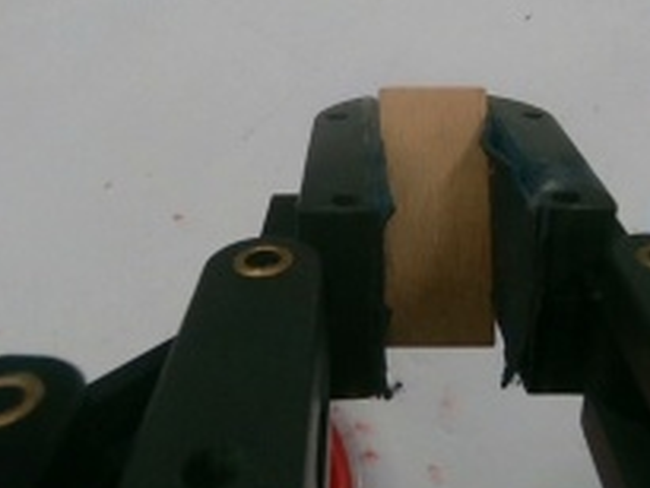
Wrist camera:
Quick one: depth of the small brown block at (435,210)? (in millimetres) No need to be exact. approximately 102 mm
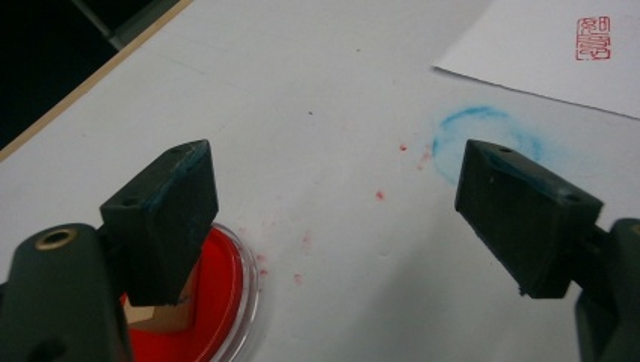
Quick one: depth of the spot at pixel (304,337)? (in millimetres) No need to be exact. approximately 132 mm
